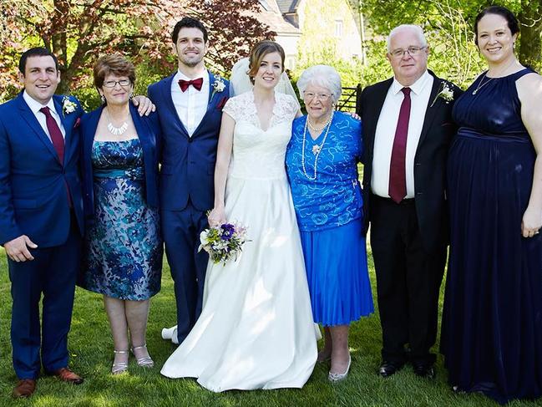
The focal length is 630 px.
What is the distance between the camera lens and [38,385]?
4.31 m

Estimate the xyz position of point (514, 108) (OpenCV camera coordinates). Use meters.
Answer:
(1.45, -0.57, 3.74)

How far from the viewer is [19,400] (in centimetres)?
411

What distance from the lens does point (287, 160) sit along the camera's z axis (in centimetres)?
443

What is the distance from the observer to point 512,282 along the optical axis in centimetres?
388

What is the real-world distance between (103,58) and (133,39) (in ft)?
25.9

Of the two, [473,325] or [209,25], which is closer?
[473,325]

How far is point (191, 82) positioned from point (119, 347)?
2.00 metres

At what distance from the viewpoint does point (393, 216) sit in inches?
167

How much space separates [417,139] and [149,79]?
29.2ft

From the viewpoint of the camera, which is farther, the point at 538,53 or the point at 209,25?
the point at 538,53

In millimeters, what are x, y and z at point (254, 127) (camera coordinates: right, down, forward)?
(-116, -528, 4371)

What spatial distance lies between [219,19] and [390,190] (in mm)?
7273

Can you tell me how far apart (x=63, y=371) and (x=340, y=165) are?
2409 millimetres

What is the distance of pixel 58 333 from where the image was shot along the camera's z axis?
4.43m

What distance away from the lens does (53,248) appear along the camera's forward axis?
13.7ft

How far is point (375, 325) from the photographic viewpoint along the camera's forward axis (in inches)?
219

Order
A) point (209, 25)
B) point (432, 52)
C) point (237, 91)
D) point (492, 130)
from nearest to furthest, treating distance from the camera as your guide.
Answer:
1. point (492, 130)
2. point (237, 91)
3. point (209, 25)
4. point (432, 52)

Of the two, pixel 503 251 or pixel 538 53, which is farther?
pixel 538 53

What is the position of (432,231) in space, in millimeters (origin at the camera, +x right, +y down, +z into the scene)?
(1058, 181, 4132)

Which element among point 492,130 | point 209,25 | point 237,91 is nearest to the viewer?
point 492,130

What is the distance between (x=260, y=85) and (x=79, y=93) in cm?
1184

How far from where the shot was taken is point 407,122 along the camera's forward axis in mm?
4128
